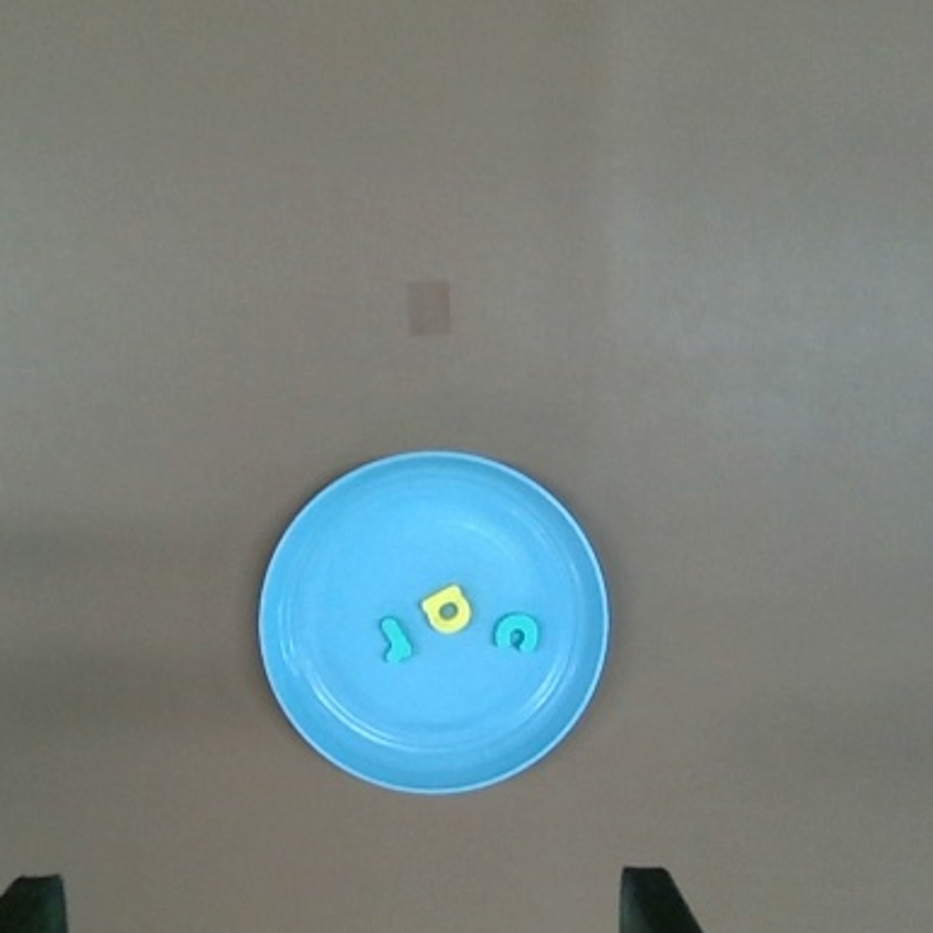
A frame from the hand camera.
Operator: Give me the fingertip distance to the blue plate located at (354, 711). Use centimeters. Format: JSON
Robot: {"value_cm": 39.4}
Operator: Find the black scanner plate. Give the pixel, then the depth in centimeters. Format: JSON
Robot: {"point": null, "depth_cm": null}
